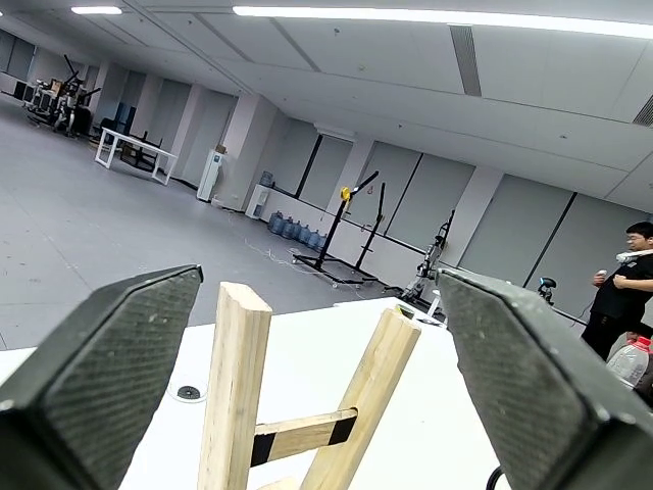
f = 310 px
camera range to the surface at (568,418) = 4.8 centimetres
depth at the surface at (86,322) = 5.8 centimetres
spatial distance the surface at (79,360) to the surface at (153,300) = 2.5 centimetres
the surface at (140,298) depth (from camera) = 6.9 centimetres
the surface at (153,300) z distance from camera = 7.4 centimetres
